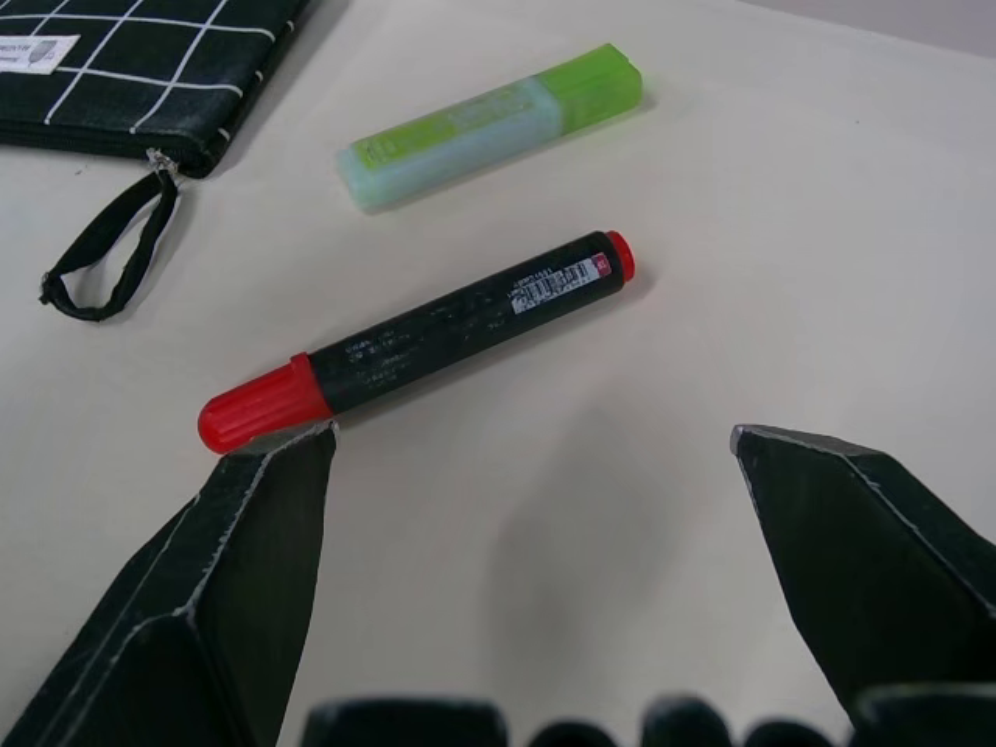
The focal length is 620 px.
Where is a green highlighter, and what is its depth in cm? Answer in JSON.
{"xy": [416, 156], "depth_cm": 20.9}
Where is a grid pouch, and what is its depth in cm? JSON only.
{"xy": [153, 81], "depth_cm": 23.7}
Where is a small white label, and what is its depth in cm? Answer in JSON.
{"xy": [36, 55], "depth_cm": 25.2}
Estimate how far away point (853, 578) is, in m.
0.072
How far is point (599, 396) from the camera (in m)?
0.177
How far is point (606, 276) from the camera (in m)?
0.176
